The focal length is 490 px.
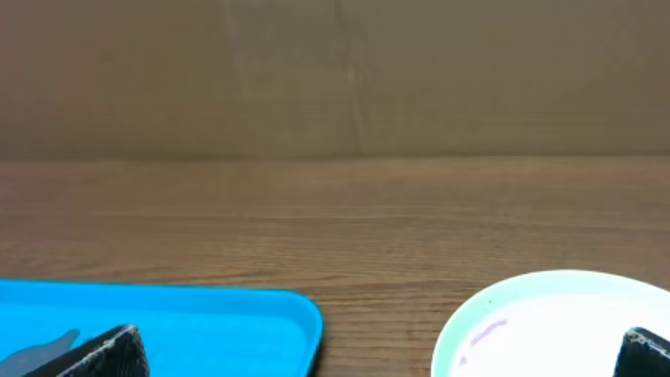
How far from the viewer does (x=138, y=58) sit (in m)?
0.686

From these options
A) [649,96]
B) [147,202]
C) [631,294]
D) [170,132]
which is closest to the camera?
[631,294]

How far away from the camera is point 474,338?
31.9 centimetres

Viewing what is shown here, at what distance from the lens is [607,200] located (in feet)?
1.562

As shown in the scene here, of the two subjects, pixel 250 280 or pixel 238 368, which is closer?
pixel 238 368

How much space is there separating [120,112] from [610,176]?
2.192 feet

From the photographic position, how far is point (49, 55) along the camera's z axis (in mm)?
733

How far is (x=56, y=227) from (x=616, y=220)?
0.610 m

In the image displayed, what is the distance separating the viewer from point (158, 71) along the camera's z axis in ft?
2.256

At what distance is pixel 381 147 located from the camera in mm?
651

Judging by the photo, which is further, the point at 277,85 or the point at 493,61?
the point at 277,85

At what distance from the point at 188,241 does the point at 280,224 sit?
9.6 cm

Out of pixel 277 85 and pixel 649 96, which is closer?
pixel 649 96

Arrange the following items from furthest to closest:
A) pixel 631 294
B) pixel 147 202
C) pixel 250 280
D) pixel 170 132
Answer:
1. pixel 170 132
2. pixel 147 202
3. pixel 250 280
4. pixel 631 294

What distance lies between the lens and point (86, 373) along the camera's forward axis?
8.2cm

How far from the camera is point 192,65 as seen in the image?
2.186 feet

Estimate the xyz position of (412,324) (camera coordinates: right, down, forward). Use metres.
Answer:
(0.058, 0.101, 0.365)

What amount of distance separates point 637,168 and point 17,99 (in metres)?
0.888

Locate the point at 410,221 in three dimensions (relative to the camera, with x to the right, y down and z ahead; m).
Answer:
(0.078, 0.034, 0.496)

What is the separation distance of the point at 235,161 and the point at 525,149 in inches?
15.74

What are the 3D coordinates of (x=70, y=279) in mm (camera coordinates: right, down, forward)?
(-251, 87, 494)

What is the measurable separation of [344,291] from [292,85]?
0.321 m

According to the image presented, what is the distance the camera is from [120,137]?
2.526ft
